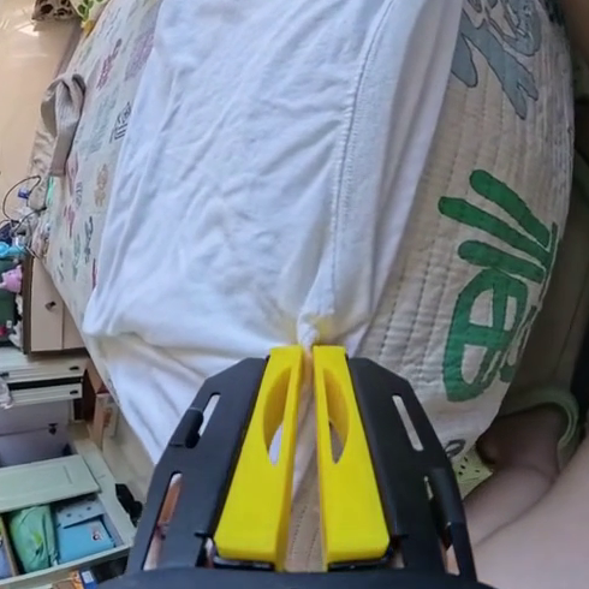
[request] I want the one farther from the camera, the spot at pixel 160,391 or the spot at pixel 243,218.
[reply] spot at pixel 160,391
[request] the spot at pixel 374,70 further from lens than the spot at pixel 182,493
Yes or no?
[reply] yes
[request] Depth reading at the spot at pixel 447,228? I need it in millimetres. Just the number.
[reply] 174
